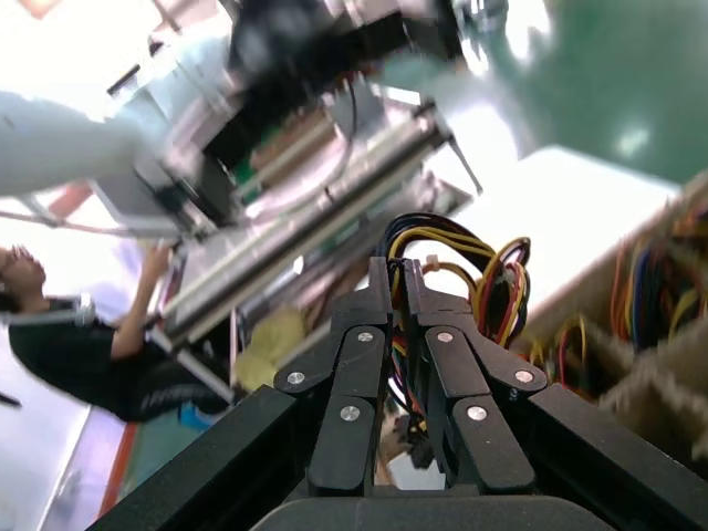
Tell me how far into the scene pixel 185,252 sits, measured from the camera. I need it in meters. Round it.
1.99 m
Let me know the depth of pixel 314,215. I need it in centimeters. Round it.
145 cm
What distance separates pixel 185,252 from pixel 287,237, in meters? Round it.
0.73 m
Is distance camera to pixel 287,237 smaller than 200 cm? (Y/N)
Y
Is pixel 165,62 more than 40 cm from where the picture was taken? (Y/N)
Y
